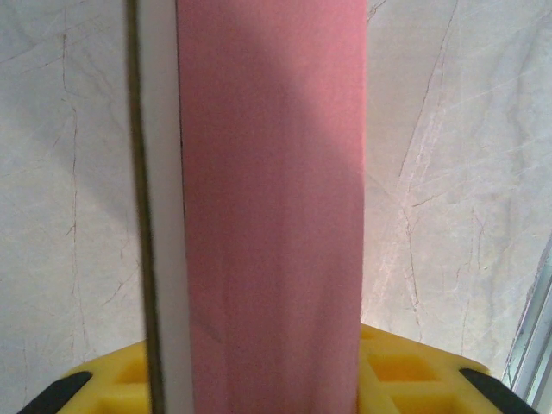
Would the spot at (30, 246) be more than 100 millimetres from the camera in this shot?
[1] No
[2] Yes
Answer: [2] Yes
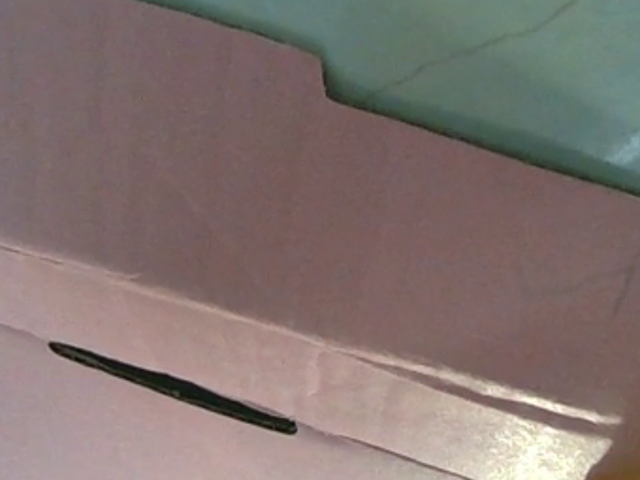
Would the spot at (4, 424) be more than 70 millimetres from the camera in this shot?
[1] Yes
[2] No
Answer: [1] Yes
